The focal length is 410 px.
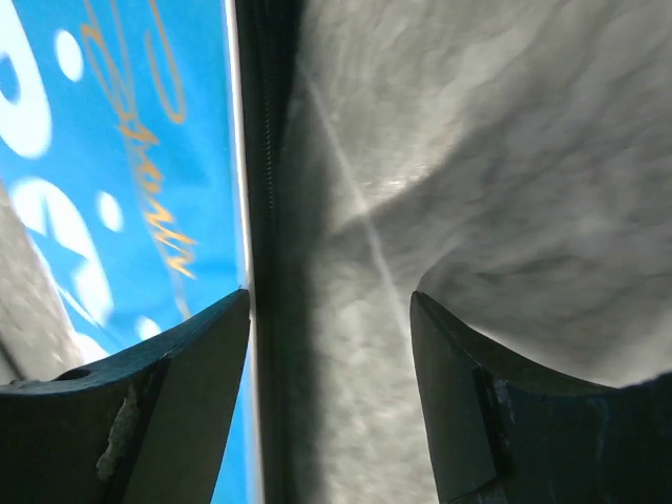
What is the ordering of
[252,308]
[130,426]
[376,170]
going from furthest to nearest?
[252,308] > [376,170] > [130,426]

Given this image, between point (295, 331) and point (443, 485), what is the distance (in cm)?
10.8

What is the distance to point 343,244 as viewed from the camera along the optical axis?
16.0cm

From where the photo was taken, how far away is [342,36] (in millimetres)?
131

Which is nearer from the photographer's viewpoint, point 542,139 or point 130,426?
point 130,426

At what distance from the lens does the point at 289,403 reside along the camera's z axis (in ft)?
0.713

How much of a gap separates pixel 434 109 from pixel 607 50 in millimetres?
45

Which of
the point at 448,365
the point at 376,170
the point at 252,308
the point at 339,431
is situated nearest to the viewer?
the point at 448,365

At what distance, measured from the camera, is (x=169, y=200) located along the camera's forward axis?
18.3cm

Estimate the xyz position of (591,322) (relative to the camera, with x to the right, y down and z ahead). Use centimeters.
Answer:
(7.4, 2.2, 12.2)

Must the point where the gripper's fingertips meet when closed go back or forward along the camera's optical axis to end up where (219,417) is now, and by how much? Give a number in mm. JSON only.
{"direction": "back", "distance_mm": 36}

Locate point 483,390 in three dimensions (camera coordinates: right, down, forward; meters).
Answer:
(0.024, 0.024, 0.071)

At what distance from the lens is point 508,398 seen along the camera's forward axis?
61mm

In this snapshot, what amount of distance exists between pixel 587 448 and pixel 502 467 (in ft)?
0.076

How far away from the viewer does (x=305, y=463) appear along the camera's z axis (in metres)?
0.229

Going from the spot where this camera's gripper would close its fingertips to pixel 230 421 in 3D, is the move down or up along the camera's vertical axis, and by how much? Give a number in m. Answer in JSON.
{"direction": "down", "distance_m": 0.032}

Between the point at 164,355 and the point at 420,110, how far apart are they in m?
0.098

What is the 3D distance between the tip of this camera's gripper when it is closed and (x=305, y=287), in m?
0.033

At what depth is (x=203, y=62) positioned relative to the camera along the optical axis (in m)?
0.144

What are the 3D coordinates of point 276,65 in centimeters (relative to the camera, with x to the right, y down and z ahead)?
(-2.4, -6.6, 14.8)

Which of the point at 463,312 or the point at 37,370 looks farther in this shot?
the point at 37,370

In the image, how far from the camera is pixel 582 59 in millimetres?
101

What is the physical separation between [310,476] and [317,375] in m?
0.076

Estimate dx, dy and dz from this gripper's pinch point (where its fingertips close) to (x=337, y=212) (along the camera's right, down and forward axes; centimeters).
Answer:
(0.3, -3.3, 0.8)

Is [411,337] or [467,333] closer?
[467,333]

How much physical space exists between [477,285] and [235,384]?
0.084 metres

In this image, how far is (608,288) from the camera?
0.116 metres
